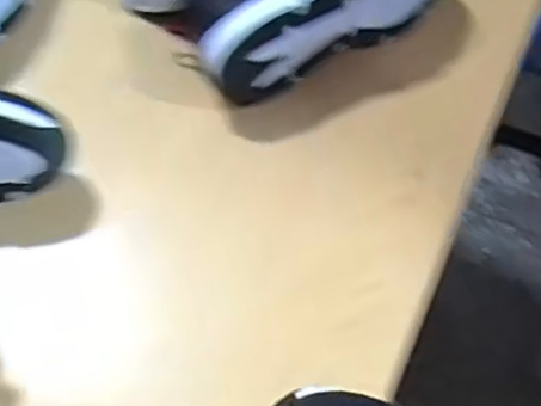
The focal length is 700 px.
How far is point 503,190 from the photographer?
55.40 inches

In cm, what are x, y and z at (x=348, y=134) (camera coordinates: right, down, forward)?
(5.2, -4.6, 47.3)

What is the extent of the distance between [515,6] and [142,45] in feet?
0.964

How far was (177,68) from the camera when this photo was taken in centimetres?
49.9

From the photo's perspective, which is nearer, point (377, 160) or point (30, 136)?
point (30, 136)

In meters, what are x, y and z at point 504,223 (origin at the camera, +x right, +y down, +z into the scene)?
(0.459, 0.041, 1.399)

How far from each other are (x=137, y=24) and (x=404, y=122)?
8.11 inches

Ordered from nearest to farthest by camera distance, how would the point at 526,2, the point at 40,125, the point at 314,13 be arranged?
the point at 40,125 → the point at 314,13 → the point at 526,2

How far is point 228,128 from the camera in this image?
1.600 feet

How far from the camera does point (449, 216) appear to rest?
0.459m

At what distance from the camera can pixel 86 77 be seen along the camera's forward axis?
490mm

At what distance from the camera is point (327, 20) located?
0.478 meters

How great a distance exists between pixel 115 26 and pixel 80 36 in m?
0.026

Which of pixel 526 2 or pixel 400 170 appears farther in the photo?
pixel 526 2

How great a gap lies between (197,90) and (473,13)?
233mm

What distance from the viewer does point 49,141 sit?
406 millimetres

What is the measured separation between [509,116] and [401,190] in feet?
3.487

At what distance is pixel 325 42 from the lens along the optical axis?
1.610 ft

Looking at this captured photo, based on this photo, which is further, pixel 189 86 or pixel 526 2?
pixel 526 2

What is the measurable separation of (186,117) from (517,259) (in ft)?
3.540

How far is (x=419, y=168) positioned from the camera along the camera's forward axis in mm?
466

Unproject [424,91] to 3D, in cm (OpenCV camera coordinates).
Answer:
(10.4, -7.5, 47.7)

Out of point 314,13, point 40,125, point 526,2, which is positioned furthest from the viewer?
point 526,2
